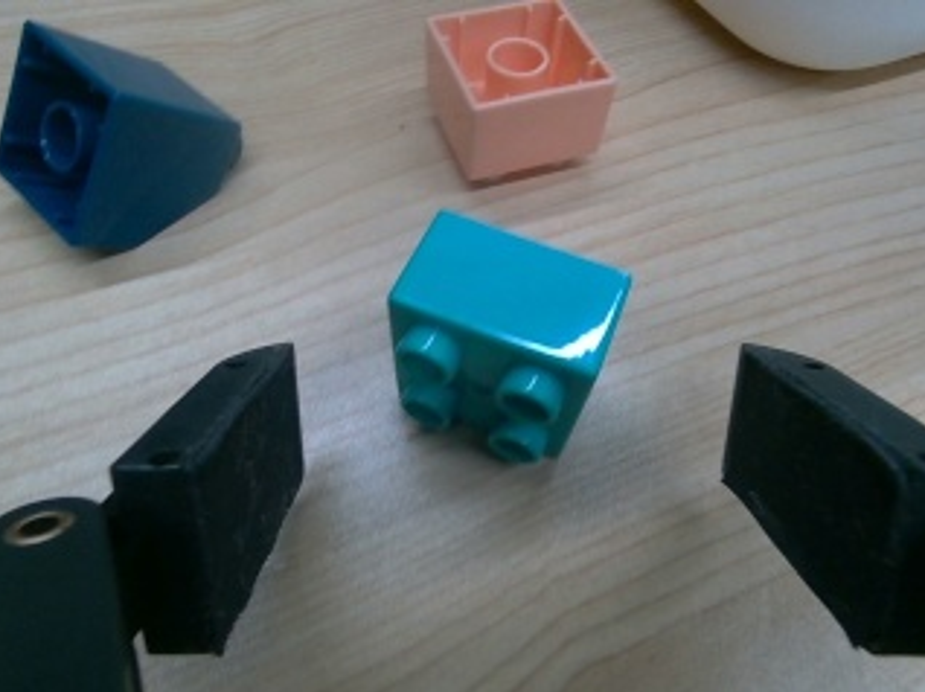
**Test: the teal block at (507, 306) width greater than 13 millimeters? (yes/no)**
Yes

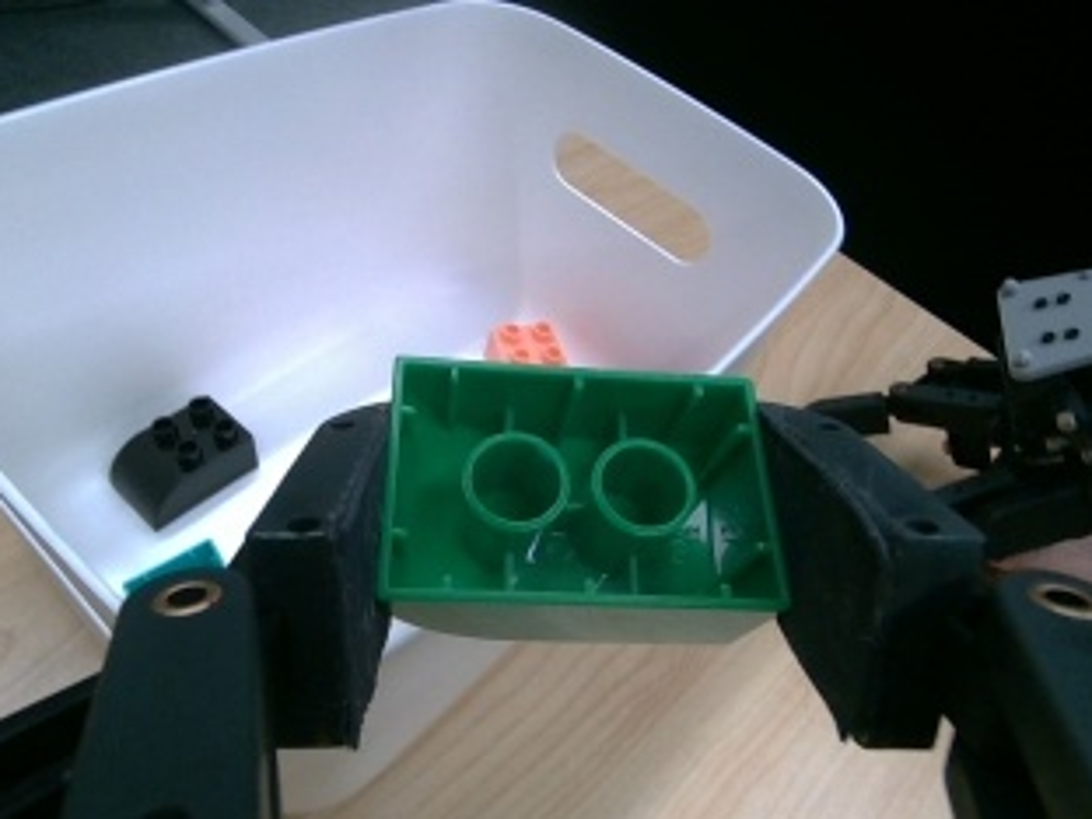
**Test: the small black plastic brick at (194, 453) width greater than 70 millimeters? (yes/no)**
No

